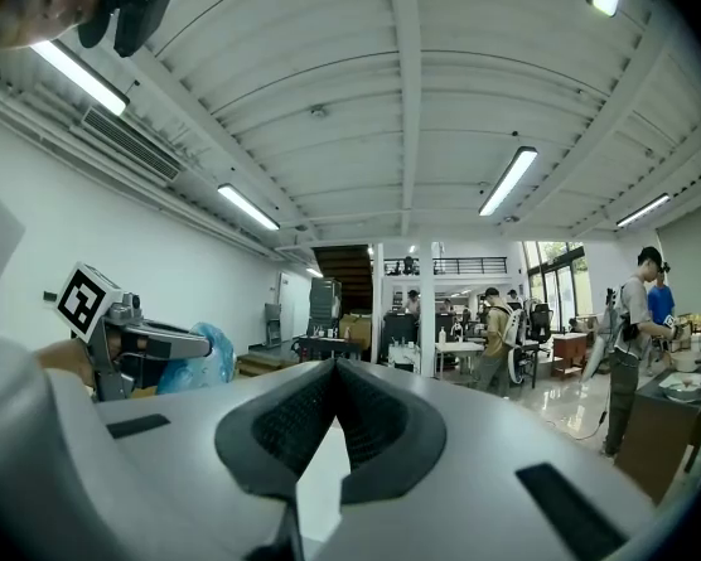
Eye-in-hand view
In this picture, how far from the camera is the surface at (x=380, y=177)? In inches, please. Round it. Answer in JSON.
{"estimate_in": 82}

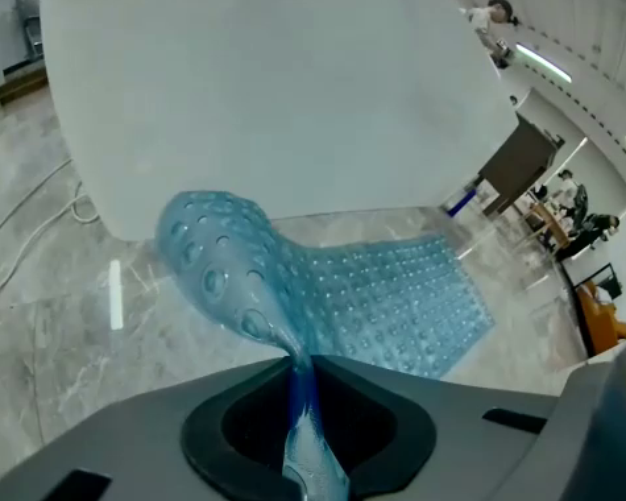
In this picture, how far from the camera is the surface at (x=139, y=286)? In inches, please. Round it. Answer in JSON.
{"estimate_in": 11}

